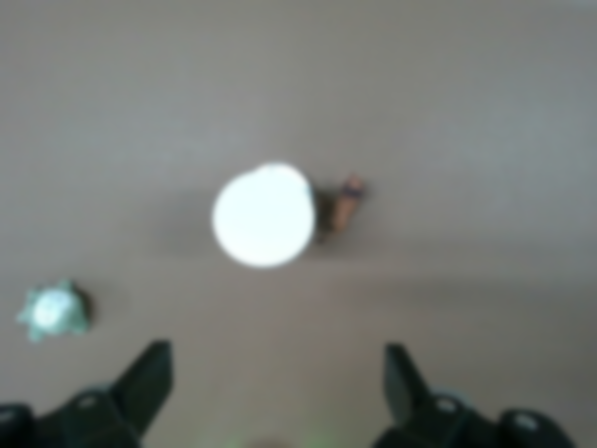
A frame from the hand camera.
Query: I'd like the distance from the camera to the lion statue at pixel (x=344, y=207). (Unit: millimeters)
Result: Roughly 575 millimetres from the viewpoint.
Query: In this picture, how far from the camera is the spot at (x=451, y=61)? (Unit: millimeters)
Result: Close to 598 millimetres.
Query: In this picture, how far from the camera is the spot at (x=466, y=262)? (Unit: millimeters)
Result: It's about 638 millimetres away.
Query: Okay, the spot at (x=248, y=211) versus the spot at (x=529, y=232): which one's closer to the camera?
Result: Pretty sure it's the spot at (x=248, y=211).
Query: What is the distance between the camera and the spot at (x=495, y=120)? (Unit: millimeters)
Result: 608 millimetres from the camera.
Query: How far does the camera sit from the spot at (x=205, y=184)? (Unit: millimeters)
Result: The camera is 632 millimetres from the spot at (x=205, y=184).
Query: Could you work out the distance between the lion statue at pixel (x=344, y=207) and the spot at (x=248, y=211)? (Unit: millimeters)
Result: Just about 206 millimetres.
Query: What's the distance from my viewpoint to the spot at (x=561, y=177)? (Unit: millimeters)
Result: I'd estimate 617 millimetres.
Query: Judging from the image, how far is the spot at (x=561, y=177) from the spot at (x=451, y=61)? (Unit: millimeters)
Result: Somewhere around 275 millimetres.
